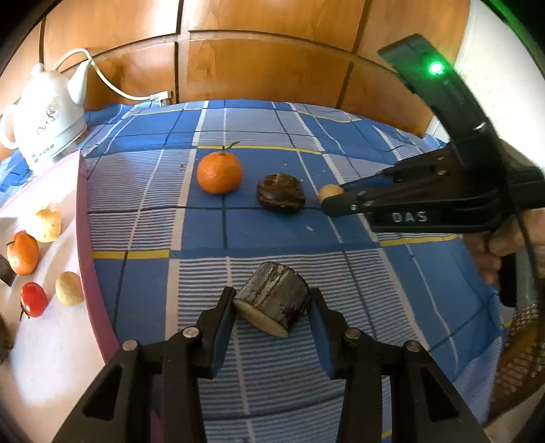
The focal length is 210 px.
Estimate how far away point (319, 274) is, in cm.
15.1
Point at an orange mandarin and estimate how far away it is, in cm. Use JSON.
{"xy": [220, 172], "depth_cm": 16.8}
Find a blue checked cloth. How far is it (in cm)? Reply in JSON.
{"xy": [191, 225], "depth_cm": 15.9}
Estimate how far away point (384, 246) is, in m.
0.18
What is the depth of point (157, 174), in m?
0.19
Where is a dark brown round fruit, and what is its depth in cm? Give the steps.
Position in the image: (281, 193)
Edges: (255, 193), (304, 193)
Span in the image = 304 - 255 = 49 px
Actual span ≈ 4.2 cm
Depth = focal length * actual span / span in the image = 210 * 4.2 / 49 = 18.0 cm
